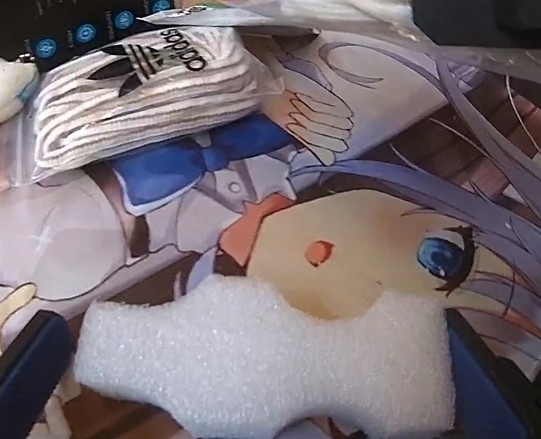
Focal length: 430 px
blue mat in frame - No.
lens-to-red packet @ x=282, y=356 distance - Red packet not visible.
3D distance between point x=379, y=30 and point x=173, y=100 - 86 mm.
printed mat (x, y) - x=393, y=172
